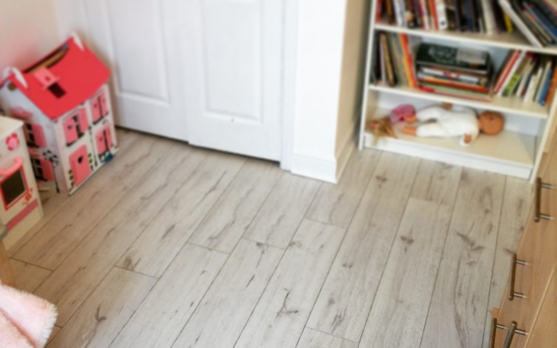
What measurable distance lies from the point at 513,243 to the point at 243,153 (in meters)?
1.21

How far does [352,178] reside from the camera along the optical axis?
2643mm

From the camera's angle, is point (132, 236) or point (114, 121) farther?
point (114, 121)

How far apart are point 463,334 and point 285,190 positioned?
965 mm

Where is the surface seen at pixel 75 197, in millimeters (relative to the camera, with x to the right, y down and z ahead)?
(-849, 99, 2494)

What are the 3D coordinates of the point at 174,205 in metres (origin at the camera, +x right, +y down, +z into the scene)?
(-0.43, 0.13, 2.45)

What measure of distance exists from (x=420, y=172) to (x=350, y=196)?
38 centimetres

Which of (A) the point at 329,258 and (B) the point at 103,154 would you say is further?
(B) the point at 103,154

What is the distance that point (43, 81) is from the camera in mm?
2320

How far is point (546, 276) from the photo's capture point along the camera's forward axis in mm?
1145

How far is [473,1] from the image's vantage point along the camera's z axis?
247 cm

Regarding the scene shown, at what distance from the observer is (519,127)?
9.23 ft

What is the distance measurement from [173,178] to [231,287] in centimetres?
72

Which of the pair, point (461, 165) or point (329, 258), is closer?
point (329, 258)

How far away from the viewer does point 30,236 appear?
90.1 inches

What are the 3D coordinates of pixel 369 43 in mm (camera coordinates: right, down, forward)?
(395, -567, 2592)

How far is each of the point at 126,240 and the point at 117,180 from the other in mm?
422

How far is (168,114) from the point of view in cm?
279

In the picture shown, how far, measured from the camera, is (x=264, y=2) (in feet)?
7.63

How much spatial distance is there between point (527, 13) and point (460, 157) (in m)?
0.67

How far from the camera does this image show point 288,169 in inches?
105
